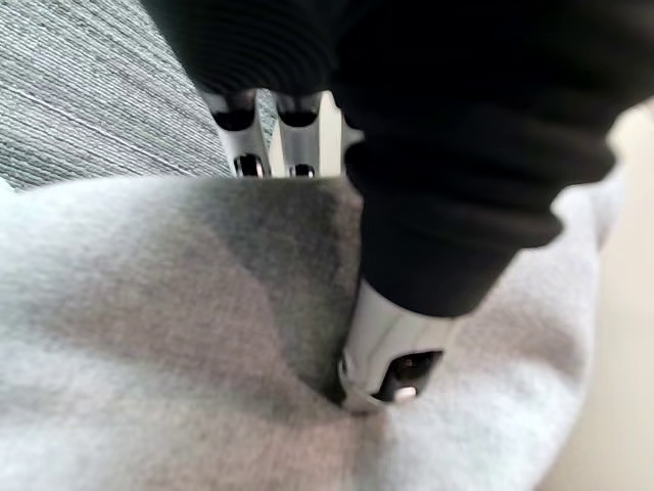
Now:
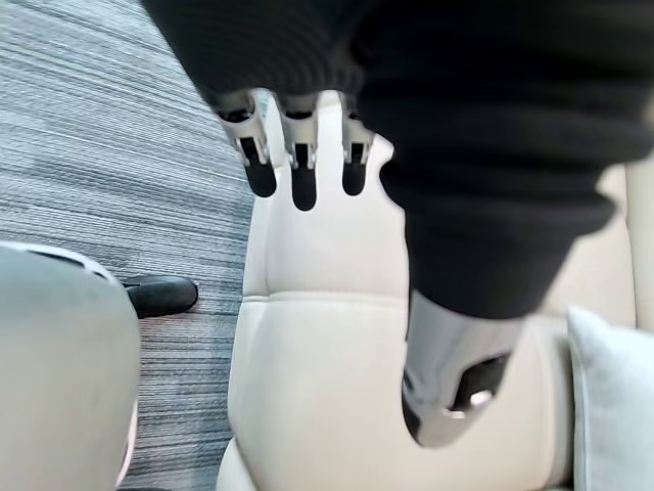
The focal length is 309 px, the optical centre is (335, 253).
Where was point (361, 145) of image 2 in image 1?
moved
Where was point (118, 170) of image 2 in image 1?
out of view
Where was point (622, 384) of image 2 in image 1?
out of view
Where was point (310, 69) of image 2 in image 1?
on the gripper
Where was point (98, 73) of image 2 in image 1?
out of view
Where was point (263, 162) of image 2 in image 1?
on the gripper
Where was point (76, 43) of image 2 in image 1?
out of view
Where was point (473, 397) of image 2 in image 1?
on the gripper
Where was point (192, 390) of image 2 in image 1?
out of view
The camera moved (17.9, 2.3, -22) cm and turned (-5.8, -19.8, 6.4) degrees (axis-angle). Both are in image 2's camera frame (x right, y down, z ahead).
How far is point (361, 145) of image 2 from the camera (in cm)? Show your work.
Match in image 1: it moved, so can't triangulate
Depth ≈ 15.5 cm
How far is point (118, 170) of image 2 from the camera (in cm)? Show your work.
Match in image 1: out of view, so can't triangulate
Depth ≈ 55.0 cm
